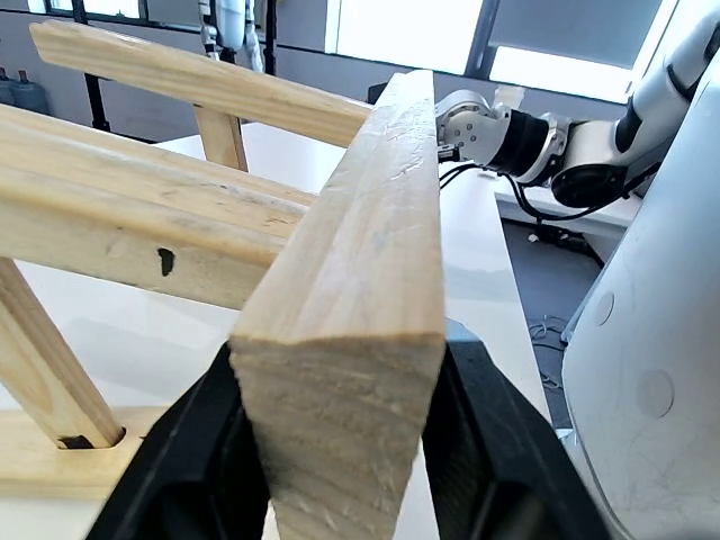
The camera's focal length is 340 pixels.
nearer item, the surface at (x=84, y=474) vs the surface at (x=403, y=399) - the surface at (x=403, y=399)
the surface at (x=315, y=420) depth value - 6.2 centimetres
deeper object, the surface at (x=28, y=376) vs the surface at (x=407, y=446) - the surface at (x=28, y=376)
